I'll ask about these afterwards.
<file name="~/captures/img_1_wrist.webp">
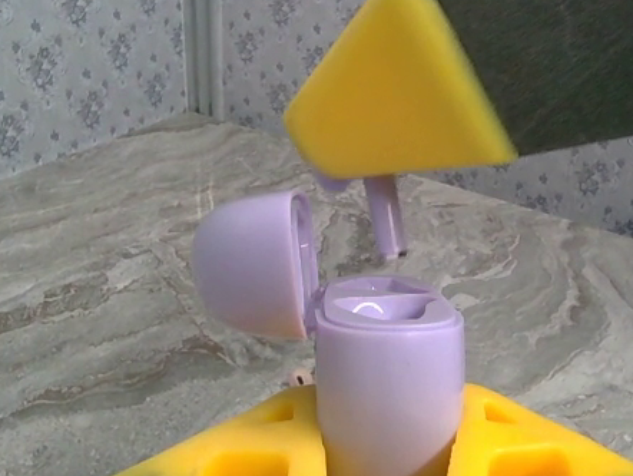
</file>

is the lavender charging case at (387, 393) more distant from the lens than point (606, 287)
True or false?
False.
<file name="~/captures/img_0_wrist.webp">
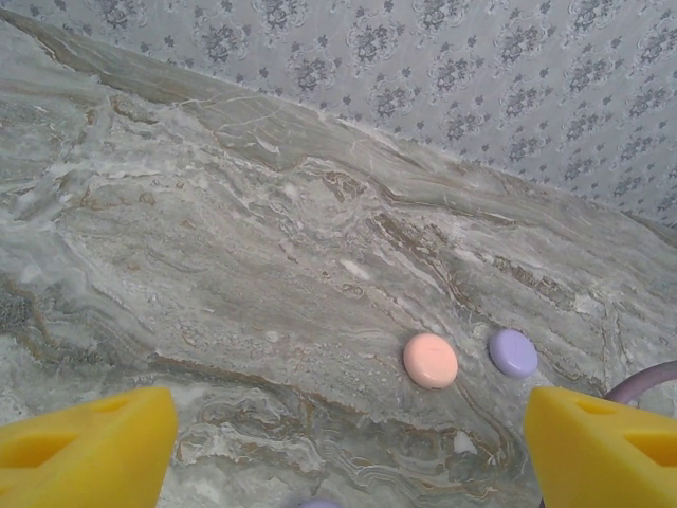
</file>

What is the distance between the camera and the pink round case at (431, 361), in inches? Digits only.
13.9
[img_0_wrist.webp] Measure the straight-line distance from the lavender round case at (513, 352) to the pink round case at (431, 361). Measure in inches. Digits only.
3.8
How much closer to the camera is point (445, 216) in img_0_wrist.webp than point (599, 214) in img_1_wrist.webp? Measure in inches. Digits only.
6.6
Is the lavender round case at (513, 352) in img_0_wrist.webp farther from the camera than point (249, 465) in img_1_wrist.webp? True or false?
True.
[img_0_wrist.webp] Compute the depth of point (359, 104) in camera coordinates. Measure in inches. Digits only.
22.7
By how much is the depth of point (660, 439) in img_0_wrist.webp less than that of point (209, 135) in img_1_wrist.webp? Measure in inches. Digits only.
28.5
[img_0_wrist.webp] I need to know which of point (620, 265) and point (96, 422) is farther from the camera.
point (620, 265)
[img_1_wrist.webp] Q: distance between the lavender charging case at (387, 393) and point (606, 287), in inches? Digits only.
21.0
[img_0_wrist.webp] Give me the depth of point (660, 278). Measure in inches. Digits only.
25.0
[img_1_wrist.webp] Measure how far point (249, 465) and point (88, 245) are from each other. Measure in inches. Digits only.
20.1
